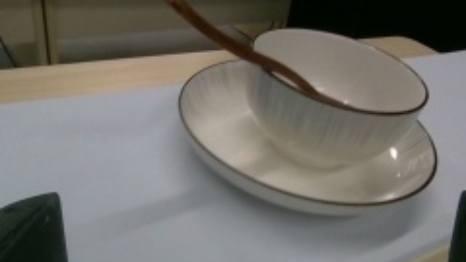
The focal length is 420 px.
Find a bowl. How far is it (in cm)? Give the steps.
Position in the image: (334, 132)
Edges: (250, 85), (415, 118)
Apparent span = sqrt((415 - 250)**2 + (118 - 85)**2) = 168 px
True span ~ 9.7 cm
Distance from the camera = focal length * true span / apparent span = 420 * 9.7 / 168 = 24.2 cm
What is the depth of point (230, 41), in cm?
21.1
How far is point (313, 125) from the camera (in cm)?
23.6
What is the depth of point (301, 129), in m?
0.241
